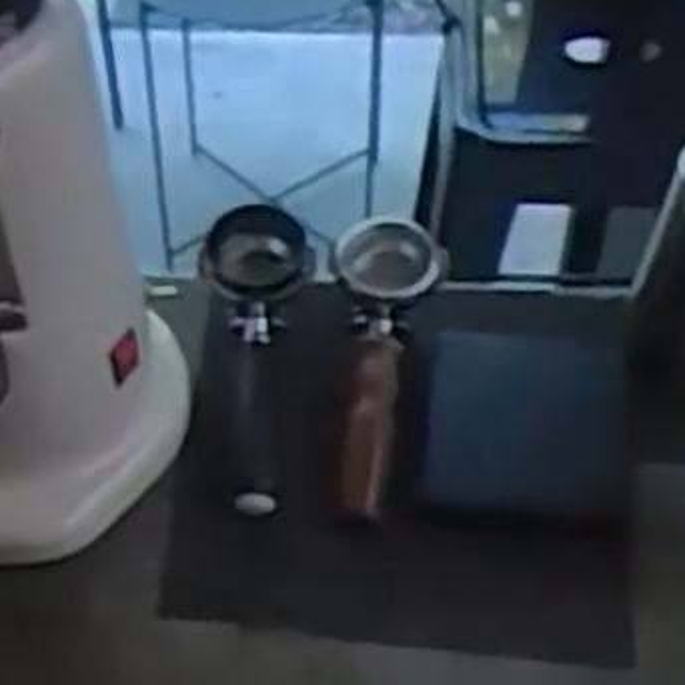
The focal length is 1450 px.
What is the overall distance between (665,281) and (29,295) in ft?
1.53

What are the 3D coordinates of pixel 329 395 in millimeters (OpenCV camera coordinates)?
(-9, 36, 974)

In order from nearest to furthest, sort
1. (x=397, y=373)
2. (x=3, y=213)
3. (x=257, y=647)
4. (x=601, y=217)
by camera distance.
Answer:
(x=3, y=213)
(x=257, y=647)
(x=397, y=373)
(x=601, y=217)

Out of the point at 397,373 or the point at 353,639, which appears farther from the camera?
the point at 397,373

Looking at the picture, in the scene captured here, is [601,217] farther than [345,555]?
Yes

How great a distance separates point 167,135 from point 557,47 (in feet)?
4.21

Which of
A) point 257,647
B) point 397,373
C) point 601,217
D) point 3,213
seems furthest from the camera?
point 601,217

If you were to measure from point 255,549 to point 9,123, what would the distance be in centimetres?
32.7

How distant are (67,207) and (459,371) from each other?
33.5cm

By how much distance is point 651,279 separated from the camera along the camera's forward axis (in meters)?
1.05

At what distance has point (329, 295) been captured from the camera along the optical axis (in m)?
1.02

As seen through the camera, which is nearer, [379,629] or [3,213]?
[3,213]

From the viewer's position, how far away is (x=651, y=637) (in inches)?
34.28

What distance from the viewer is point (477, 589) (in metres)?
0.90

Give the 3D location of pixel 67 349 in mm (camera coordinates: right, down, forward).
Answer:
(-161, 4, 844)

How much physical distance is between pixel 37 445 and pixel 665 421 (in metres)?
0.42

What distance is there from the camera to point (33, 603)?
893 millimetres

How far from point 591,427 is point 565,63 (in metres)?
0.67

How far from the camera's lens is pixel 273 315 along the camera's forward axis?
102.5 centimetres

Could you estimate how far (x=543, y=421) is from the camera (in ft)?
3.33

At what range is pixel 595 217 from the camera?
1436 millimetres

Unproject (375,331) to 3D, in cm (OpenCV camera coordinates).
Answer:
(2.3, -0.7, 102.4)

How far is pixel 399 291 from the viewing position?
101.9cm
